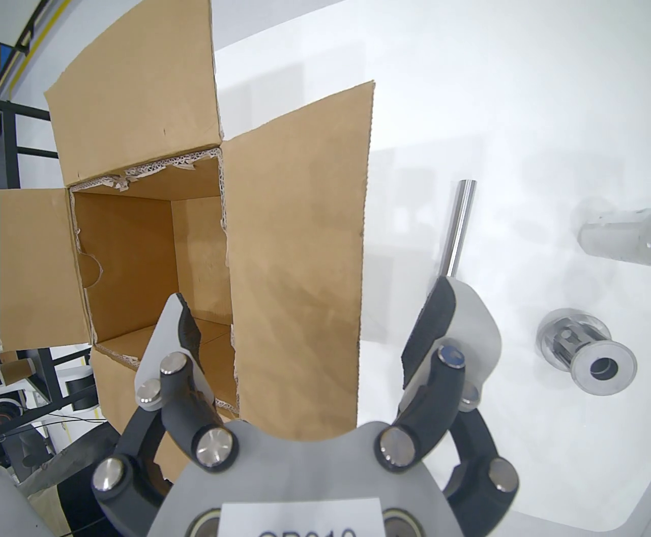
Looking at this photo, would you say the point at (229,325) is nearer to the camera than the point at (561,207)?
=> No.
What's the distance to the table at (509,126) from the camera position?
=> Roughly 22.2 centimeters.
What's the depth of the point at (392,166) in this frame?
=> Roughly 27.6 centimeters.
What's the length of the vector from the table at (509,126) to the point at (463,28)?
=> Roughly 11.2 centimeters.
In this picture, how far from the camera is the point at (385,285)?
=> Roughly 29.9 centimeters.
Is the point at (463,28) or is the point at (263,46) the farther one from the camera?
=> The point at (263,46).
